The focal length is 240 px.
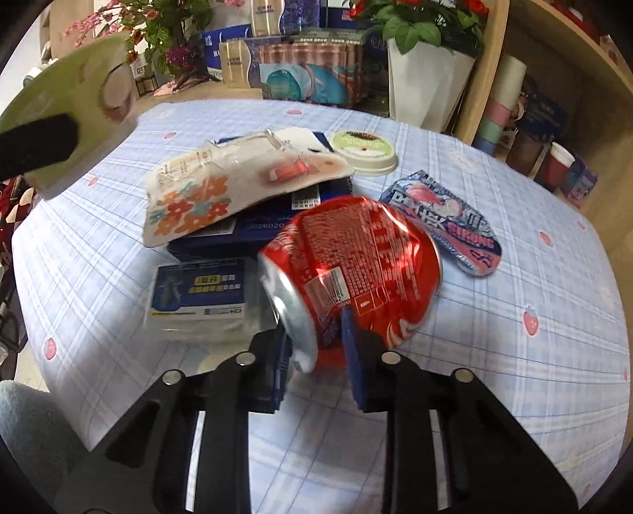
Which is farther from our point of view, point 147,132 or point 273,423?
point 147,132

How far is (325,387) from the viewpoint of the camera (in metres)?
0.13

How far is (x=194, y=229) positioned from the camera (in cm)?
14.3

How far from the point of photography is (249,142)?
204 millimetres

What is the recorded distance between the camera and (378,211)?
13.4 centimetres

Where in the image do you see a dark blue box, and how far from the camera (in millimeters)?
[253, 233], 147 millimeters

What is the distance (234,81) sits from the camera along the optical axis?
1.926 feet

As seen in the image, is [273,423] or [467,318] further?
[467,318]

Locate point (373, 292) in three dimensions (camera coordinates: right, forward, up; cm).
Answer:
(3.0, 12.5, -2.1)

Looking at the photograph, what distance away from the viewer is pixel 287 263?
0.11m

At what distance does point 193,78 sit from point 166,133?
0.62 m

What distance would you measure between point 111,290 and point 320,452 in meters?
0.21

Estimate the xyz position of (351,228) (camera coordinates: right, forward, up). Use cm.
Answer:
(1.9, 13.0, 1.3)

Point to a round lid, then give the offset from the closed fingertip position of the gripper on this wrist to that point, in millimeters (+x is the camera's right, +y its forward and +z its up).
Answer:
(362,150), offset (52, 133, 155)

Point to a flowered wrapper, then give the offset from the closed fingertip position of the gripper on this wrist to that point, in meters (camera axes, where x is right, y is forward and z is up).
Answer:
(206, 198), offset (-0.081, 0.032, 0.076)

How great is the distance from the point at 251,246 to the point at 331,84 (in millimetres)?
395

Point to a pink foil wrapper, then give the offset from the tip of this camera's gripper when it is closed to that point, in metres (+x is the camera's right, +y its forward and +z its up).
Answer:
(447, 222), offset (0.115, 0.064, 0.064)

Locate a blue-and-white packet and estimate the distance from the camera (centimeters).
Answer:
(198, 293), 13.4 centimeters

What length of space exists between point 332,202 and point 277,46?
0.44 m

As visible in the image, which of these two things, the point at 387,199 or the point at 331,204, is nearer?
the point at 331,204

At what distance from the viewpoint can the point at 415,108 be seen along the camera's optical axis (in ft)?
1.21

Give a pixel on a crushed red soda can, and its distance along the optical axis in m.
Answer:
(356,257), 0.126 m

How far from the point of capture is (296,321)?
105 millimetres
